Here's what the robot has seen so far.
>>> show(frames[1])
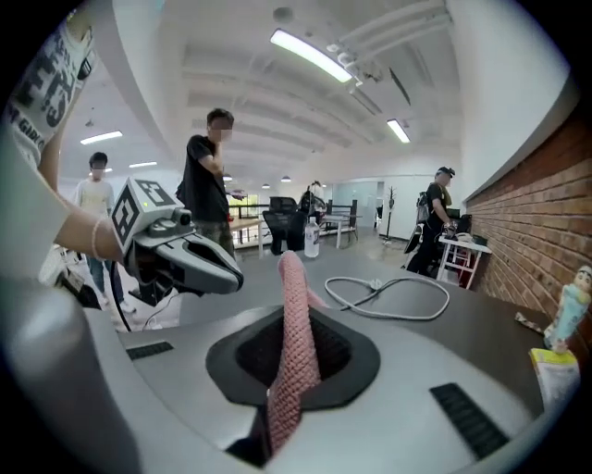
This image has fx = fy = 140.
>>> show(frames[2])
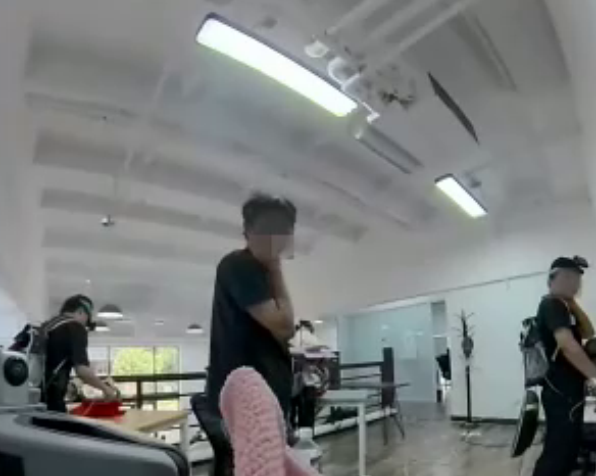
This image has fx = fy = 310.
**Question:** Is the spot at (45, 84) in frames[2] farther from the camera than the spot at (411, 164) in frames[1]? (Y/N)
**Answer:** N

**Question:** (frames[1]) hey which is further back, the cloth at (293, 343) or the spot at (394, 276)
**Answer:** The spot at (394, 276)

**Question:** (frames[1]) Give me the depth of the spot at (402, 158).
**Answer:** Approximately 3.56 metres

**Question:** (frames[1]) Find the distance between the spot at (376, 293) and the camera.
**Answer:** Approximately 0.39 metres

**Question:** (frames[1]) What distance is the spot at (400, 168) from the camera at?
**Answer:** Approximately 3.72 metres

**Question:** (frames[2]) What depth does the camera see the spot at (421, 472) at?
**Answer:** Approximately 2.30 metres

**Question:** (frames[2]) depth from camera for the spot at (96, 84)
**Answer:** Approximately 2.22 metres

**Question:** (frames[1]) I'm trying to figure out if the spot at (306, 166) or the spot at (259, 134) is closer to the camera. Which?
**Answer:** The spot at (259, 134)

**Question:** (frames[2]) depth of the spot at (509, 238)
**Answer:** Approximately 4.28 metres

